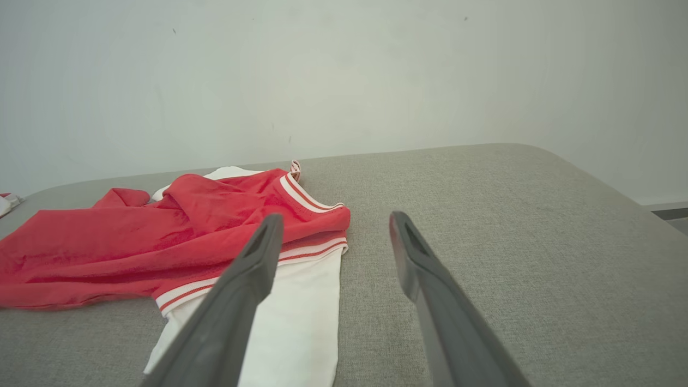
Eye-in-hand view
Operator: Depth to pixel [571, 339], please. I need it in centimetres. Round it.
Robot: Approximately 17 cm.
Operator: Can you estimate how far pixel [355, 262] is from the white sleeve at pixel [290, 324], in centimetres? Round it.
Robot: Best guess: 8 cm.
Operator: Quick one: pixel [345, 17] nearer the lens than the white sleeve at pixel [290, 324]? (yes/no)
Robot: no
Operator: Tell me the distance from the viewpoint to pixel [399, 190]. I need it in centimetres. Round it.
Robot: That's 34 cm.
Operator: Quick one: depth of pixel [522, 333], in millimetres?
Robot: Approximately 173 mm.
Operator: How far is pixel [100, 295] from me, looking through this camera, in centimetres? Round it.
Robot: About 22 cm from the camera.
